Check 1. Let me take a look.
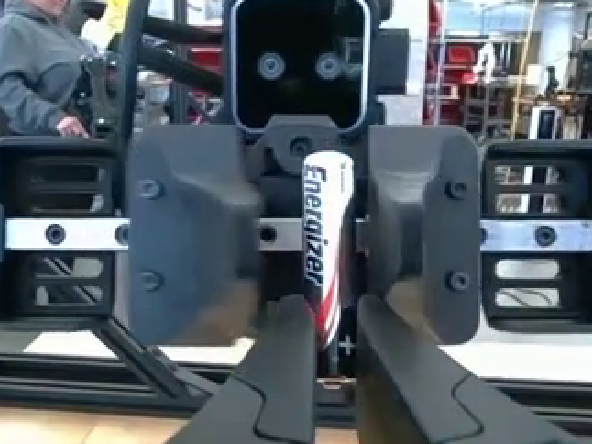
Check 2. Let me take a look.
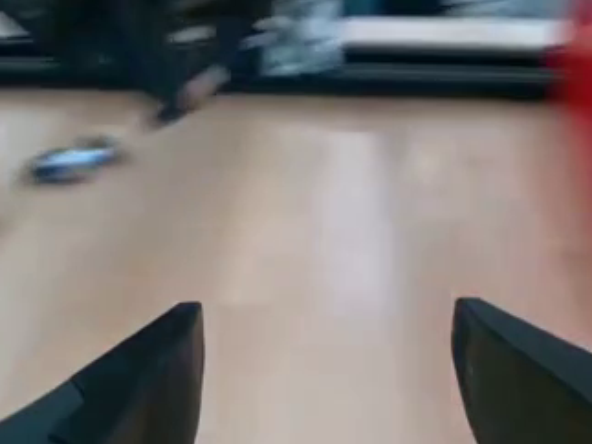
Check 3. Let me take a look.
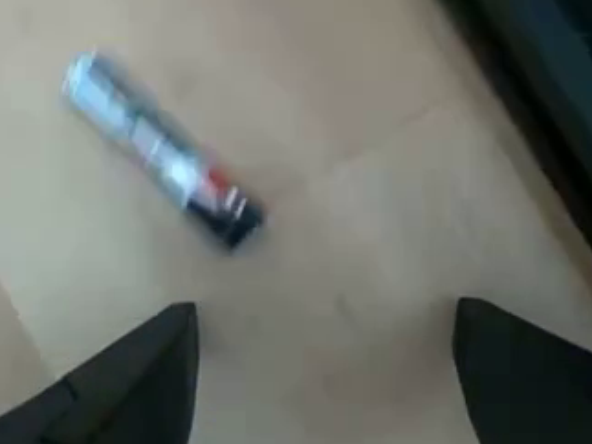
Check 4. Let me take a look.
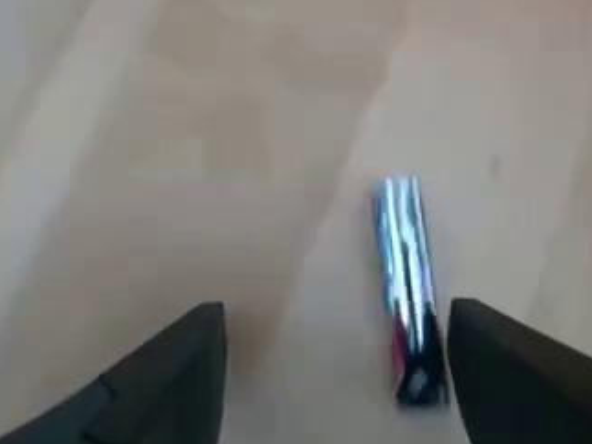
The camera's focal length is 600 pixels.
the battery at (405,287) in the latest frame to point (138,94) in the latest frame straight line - 7cm
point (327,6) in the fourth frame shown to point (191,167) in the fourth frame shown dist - 5cm
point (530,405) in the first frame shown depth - 55cm
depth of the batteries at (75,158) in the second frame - 41cm
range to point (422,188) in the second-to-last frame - 12cm
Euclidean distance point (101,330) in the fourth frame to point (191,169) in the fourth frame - 4cm
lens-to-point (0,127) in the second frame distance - 47cm
